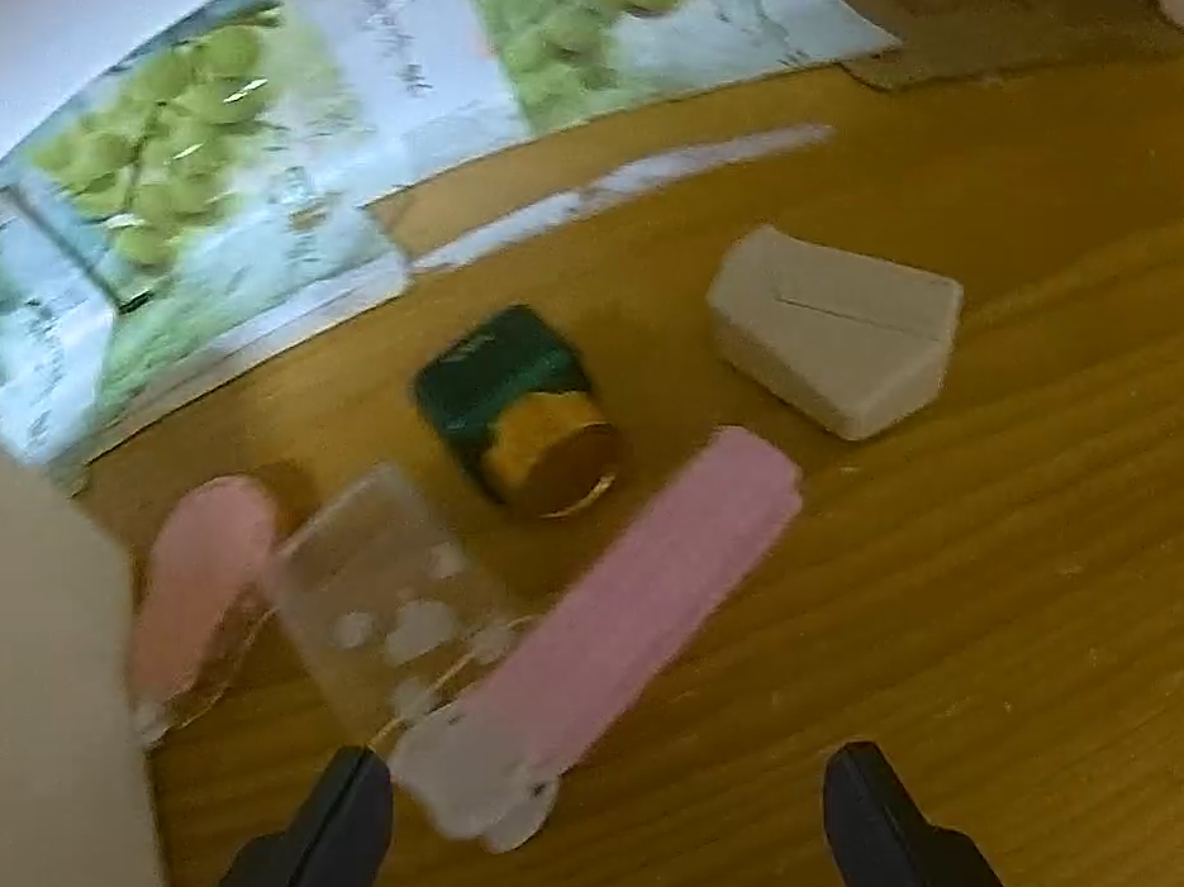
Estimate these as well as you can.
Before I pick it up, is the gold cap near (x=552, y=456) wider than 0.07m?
no

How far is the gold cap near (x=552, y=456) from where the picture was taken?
The camera is 0.176m from the gold cap near (x=552, y=456).

